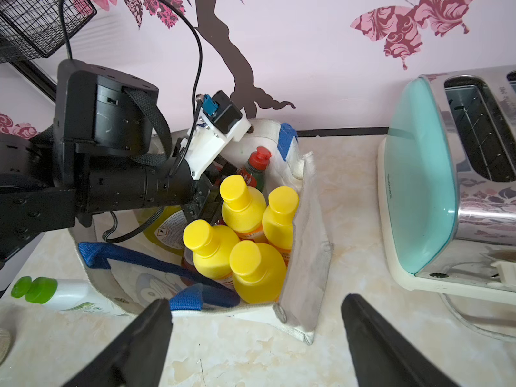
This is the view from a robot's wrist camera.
Input: how far is the green cap at 38,291 off the gripper centerline, left or right?
A) left 0.296 metres B) right 0.296 metres
Output: A
Input: Give me the fingertip distance to the yellow-green bottle at 257,262.
A) 0.082 metres B) 0.187 metres C) 0.124 metres D) 0.284 metres
Output: A
Input: What lateral offset separates the red-capped bottle at 253,171 from the gripper's fingertips?
Output: left 0.009 metres
